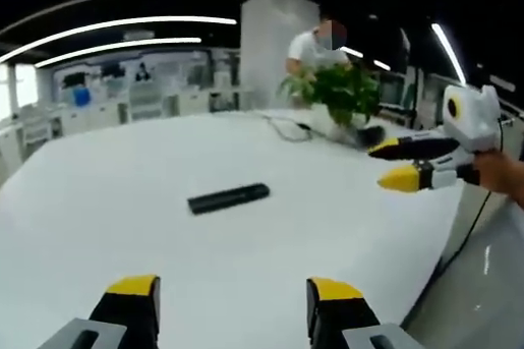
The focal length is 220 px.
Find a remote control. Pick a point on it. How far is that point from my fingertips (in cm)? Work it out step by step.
Where the fingertips would meet: pixel (232, 253), depth ~ 12.4 cm
Remote control: pixel (228, 198), depth ~ 36.9 cm
Ahead = object depth - fingertip depth = 36.9 - 12.4 = 24.5 cm
Right of the fingertips ~ -1.1 cm
Down from the fingertips ~ -0.1 cm
Distance = sqrt(ahead**2 + right**2 + down**2) = sqrt(24.5**2 + (-1.1)**2 + (-0.1)**2) = 24.5 cm
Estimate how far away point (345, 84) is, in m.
0.63
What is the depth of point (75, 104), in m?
2.53
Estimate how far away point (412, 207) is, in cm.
34.9
